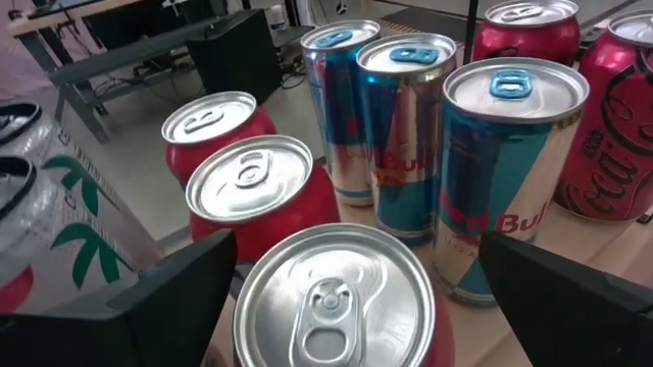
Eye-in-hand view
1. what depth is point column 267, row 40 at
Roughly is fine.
about 239 centimeters
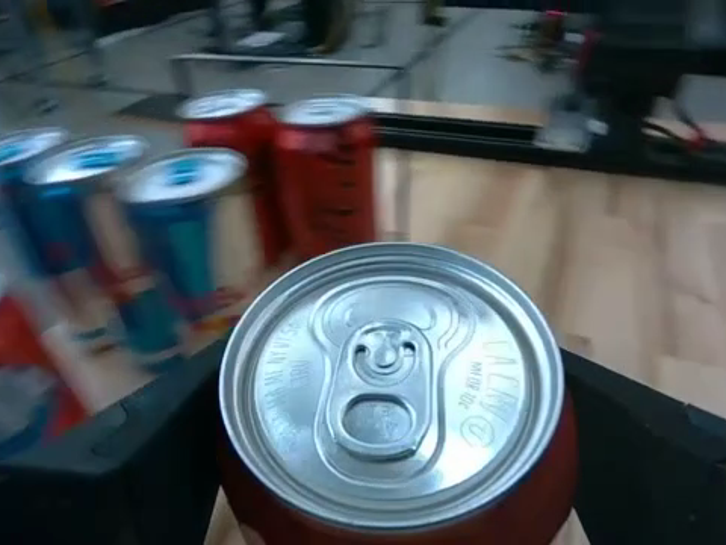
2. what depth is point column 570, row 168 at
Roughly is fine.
about 58 centimeters
